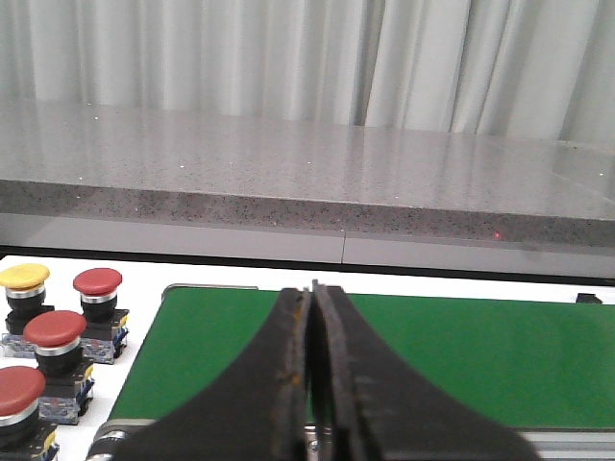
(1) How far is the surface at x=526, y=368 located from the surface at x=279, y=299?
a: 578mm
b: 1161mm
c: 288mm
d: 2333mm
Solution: c: 288mm
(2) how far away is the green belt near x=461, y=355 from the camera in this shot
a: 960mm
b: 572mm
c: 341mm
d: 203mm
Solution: c: 341mm
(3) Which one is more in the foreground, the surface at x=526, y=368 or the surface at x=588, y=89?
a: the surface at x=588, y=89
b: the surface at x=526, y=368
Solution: b: the surface at x=526, y=368
